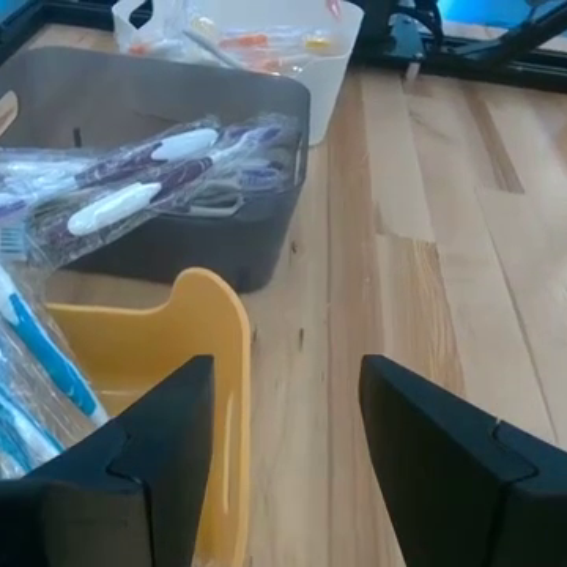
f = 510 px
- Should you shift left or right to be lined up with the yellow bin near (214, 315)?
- Left.
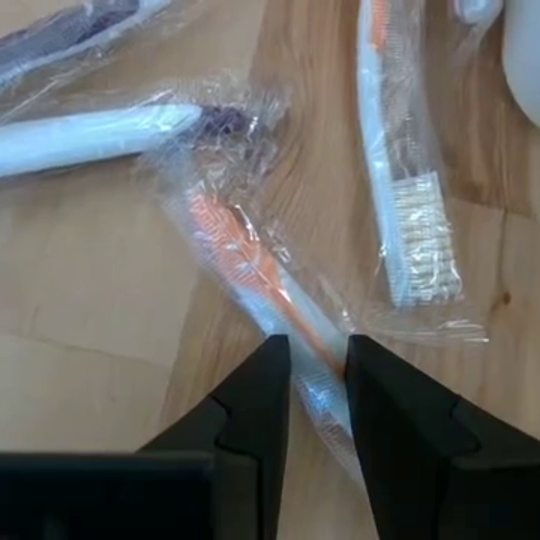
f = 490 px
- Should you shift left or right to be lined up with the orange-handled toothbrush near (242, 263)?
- Left.
